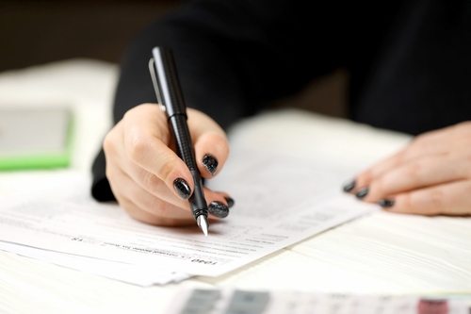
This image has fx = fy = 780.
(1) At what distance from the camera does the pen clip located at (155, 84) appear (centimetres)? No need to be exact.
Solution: 56 centimetres
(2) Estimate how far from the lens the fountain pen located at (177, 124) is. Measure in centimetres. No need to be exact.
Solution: 52 centimetres
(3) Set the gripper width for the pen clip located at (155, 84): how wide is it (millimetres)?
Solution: 3 millimetres
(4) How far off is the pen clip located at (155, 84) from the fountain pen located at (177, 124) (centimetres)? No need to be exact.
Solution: 5 centimetres
